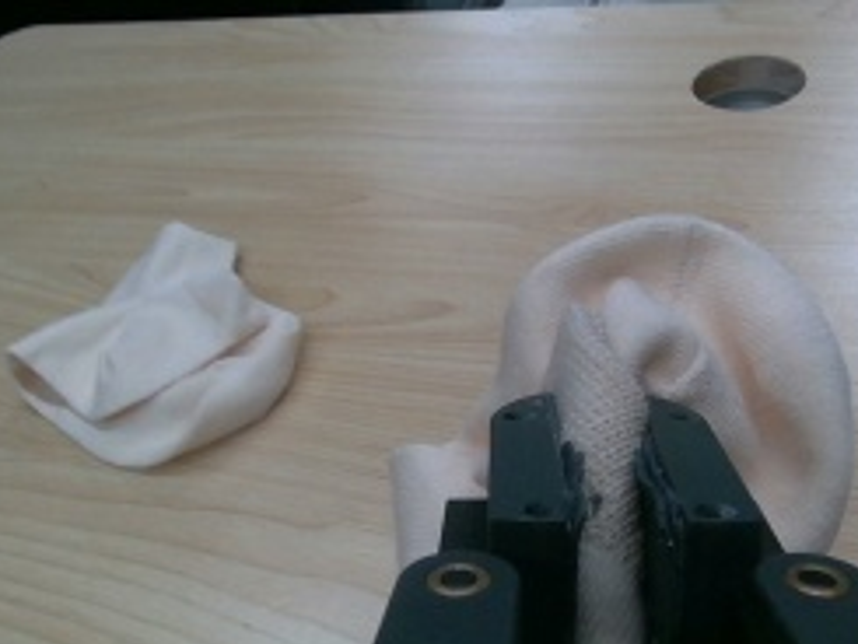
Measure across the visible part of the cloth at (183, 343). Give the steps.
Actual size ≈ 7.7 cm
Endpoints: (69, 432), (246, 295)
Apparent size = sqrt((246 - 69)^2 + (432 - 295)^2) = 224 px
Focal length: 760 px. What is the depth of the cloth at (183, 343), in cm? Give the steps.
Depth = focal length * actual size / apparent size = 760 * 7.7 / 224 = 26.1 cm
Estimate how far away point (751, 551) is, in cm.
7.6
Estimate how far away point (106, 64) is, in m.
0.494
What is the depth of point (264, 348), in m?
0.261
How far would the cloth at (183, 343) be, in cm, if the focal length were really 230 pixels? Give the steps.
Depth = focal length * actual size / apparent size = 230 * 7.7 / 224 = 7.9 cm
